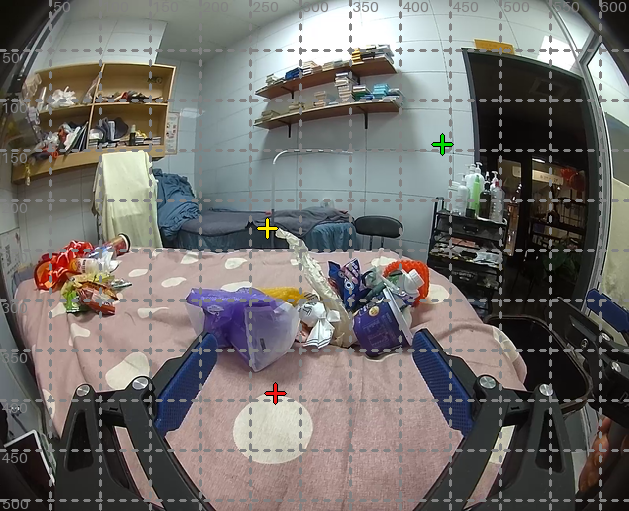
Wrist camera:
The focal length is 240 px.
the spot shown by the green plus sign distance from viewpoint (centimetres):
121.0
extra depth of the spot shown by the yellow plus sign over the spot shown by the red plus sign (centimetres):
97.4
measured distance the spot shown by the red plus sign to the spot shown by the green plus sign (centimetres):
155.6
